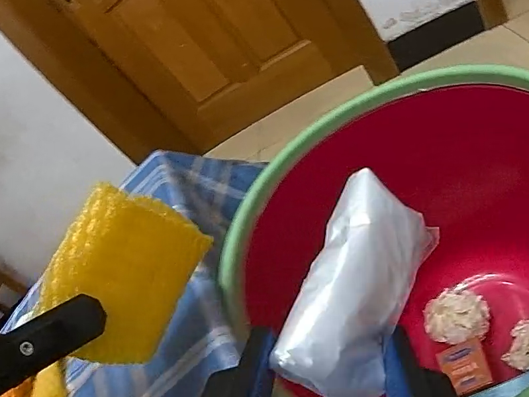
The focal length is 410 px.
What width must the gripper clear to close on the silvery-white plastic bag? 3.1 cm
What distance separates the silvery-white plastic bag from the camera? 11.2 cm
